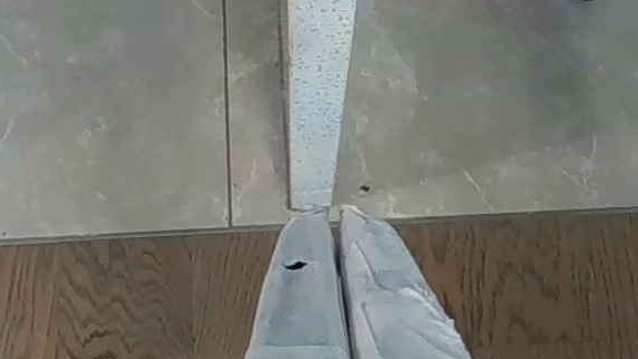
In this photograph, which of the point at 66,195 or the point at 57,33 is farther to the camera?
the point at 57,33

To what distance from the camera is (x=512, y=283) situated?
0.704 m

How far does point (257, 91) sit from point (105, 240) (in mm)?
226

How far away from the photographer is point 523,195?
0.744 m

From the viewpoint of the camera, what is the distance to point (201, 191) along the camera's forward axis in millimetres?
730

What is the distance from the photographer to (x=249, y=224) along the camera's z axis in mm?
717

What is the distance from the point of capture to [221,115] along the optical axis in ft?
2.526

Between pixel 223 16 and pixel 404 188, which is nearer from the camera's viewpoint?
pixel 404 188

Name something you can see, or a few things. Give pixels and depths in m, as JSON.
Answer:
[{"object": "speckled white panel", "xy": [323, 23], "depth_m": 0.461}]

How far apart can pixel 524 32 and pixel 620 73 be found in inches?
4.33

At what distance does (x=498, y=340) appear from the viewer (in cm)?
67.9

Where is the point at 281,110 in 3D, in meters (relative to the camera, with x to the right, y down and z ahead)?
(-0.041, -0.070, 0.772)

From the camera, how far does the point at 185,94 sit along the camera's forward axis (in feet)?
2.556

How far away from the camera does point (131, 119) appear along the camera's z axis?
0.763 metres

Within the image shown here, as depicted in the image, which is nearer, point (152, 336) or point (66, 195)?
point (152, 336)

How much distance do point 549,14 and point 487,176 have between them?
215mm

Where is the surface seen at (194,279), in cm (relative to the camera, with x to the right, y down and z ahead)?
(-12.1, 9.8, 68.9)

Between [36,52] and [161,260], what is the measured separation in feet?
0.940
